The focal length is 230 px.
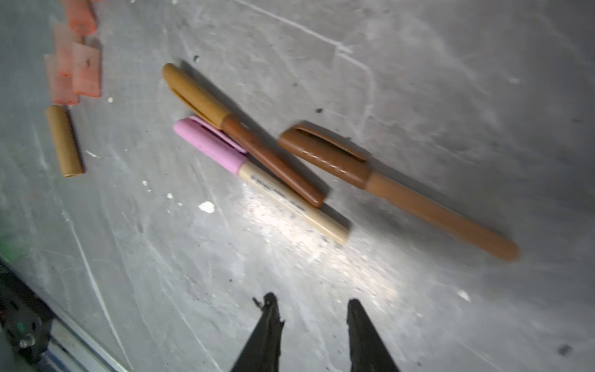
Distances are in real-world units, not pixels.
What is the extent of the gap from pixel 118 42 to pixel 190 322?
0.721ft

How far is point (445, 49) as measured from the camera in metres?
0.11

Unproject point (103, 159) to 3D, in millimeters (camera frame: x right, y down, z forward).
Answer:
(-168, -22, 214)

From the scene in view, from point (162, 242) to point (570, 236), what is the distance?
0.872ft

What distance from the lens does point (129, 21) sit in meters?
0.18

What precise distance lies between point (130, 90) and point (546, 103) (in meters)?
0.27

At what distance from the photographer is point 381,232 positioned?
13.8cm

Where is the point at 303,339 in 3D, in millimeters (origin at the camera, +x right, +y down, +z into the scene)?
(5, 103, 169)

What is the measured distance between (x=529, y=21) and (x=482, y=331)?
15.2 cm

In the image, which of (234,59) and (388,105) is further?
(234,59)

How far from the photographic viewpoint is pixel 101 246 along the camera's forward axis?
0.23 metres

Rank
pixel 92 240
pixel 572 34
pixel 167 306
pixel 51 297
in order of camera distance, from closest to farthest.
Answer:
pixel 572 34, pixel 167 306, pixel 92 240, pixel 51 297

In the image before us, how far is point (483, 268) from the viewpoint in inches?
4.80

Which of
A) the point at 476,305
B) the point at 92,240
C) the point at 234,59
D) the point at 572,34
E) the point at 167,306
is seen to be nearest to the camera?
the point at 572,34

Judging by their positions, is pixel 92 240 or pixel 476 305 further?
pixel 92 240

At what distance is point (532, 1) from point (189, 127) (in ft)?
0.65

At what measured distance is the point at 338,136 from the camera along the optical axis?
0.14m

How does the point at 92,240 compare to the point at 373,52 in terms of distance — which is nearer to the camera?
the point at 373,52

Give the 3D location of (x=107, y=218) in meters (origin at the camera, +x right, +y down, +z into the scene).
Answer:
(-0.172, 0.027, 0.224)

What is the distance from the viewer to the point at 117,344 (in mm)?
248

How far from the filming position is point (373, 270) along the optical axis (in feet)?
0.47

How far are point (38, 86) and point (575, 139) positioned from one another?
1.305 feet

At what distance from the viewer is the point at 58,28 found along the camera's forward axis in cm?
19.1
